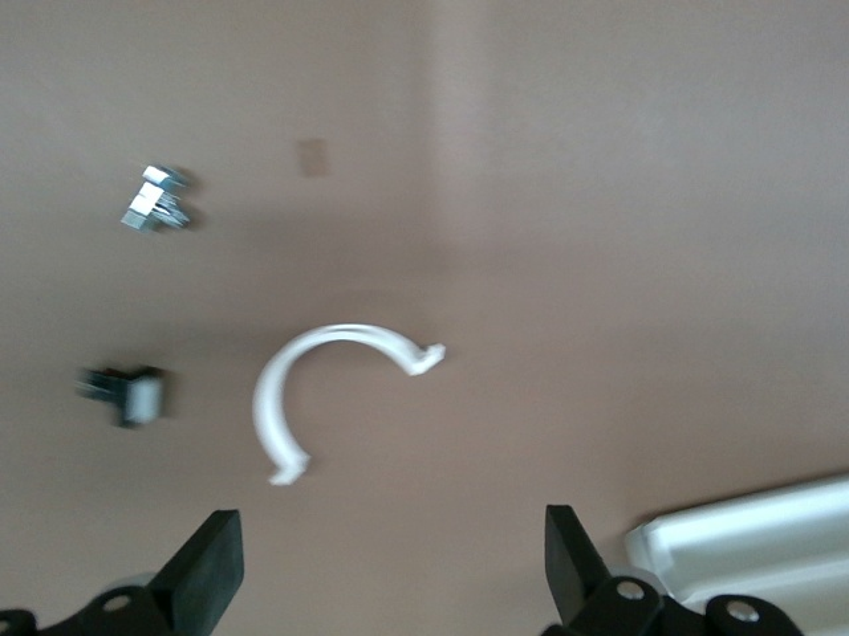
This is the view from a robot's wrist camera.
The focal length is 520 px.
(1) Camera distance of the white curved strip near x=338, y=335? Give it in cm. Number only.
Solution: 45.4
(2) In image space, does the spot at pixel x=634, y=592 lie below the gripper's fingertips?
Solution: yes
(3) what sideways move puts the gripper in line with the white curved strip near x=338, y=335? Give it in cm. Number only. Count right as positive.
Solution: -6.9
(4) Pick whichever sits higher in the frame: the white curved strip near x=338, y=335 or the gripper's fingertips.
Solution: the white curved strip near x=338, y=335
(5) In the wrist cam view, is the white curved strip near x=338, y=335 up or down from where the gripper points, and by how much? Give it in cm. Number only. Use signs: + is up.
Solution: 2.6
